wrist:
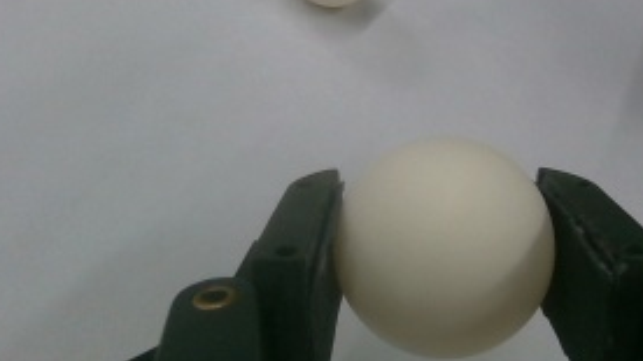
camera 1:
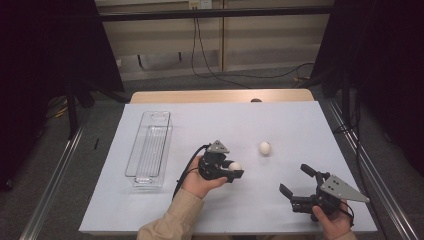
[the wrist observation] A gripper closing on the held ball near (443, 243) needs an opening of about 3.3 cm.
